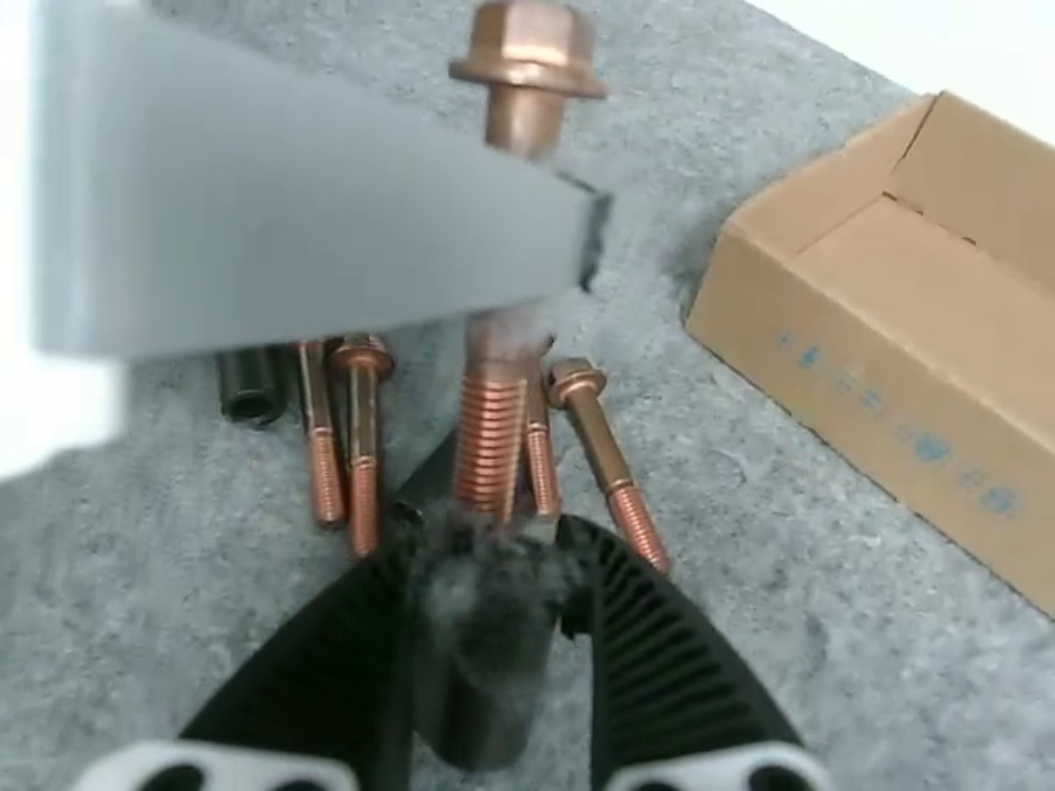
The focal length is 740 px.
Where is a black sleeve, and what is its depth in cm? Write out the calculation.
Pixel: (249, 386)
Edge pixels: (220, 391), (289, 384)
Apparent size = sqrt((289 - 220)^2 + (391 - 384)^2) = 69 px
Actual size ≈ 2.1 cm
Depth = focal length * actual size / apparent size = 740 * 2.1 / 69 = 22.5 cm
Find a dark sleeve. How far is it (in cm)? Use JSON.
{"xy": [477, 668], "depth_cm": 10.7}
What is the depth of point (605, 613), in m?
0.102
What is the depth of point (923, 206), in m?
0.337
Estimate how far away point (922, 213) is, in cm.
34.1
